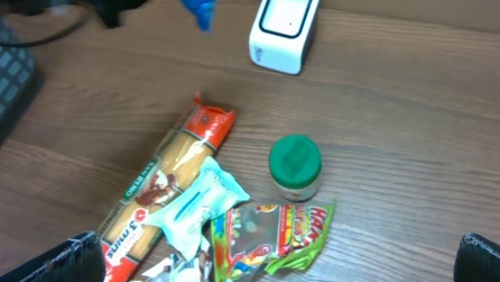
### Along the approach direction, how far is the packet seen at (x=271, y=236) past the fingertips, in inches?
10.3

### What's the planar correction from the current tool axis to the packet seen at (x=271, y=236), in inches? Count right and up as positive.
(-0.3, -9.2)

